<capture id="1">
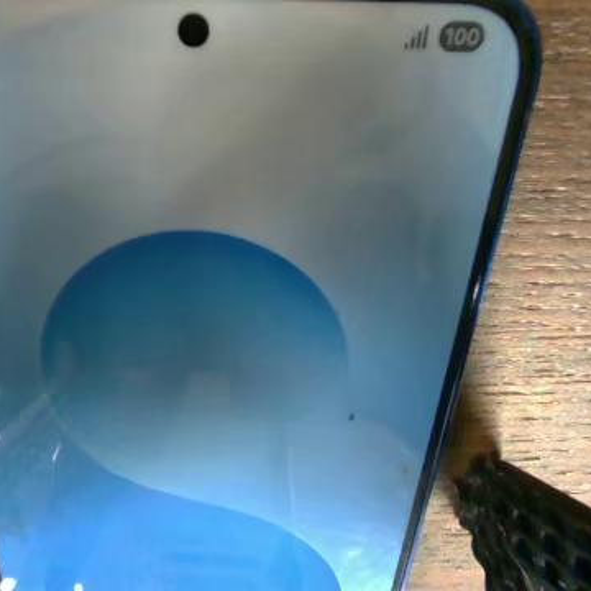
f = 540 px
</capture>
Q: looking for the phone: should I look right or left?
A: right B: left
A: B
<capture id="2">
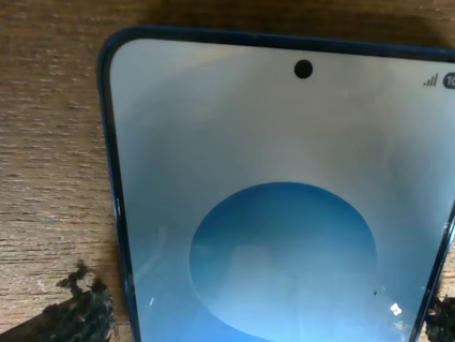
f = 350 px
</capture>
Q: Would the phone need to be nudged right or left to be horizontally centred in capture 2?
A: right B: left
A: B
